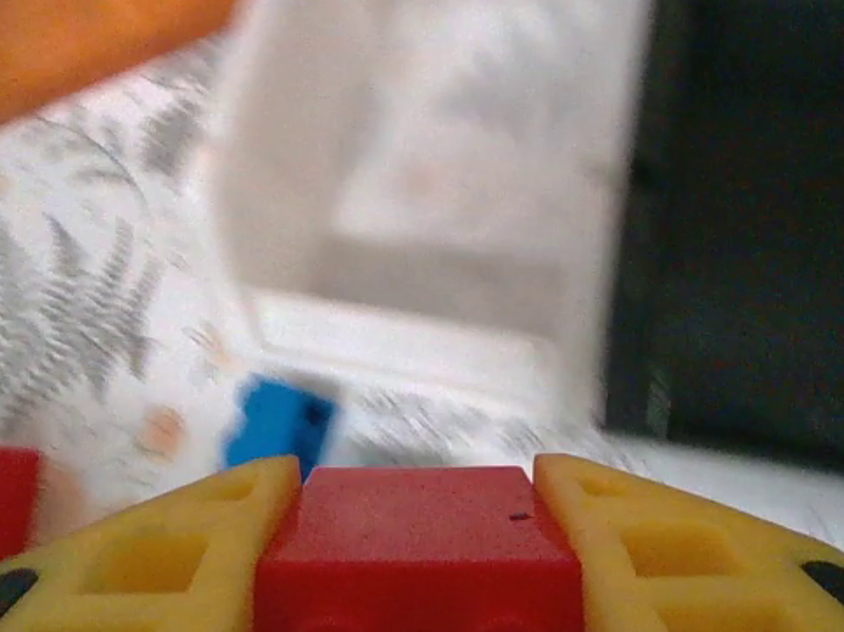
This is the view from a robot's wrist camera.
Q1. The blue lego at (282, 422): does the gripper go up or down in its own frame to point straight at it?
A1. down

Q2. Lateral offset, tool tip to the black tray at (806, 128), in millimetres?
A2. right by 134 millimeters

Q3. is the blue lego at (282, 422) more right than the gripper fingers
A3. no

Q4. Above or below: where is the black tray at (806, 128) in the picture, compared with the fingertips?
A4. above

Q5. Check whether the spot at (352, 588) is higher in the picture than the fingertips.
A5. no

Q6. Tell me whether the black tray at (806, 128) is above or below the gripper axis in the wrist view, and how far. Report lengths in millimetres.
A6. up by 7 millimeters

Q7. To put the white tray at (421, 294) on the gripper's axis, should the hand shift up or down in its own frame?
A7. down

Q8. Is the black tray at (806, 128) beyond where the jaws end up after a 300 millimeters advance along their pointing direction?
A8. no

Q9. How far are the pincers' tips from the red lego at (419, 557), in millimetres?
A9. 26 millimeters

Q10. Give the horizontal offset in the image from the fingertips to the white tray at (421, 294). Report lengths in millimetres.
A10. right by 5 millimeters

